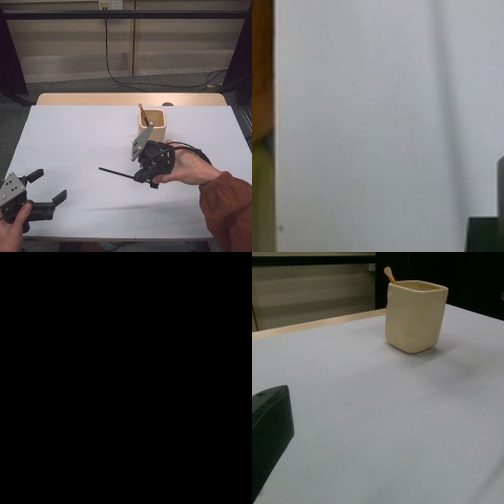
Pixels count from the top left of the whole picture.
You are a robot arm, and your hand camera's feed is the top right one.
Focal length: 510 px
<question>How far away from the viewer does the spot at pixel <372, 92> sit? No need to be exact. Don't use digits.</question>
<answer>nine inches</answer>
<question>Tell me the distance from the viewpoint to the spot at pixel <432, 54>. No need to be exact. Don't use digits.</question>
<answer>nine inches</answer>
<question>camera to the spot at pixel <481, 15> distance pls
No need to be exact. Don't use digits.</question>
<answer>nine inches</answer>
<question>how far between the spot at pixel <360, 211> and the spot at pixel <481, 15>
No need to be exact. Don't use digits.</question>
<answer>four inches</answer>
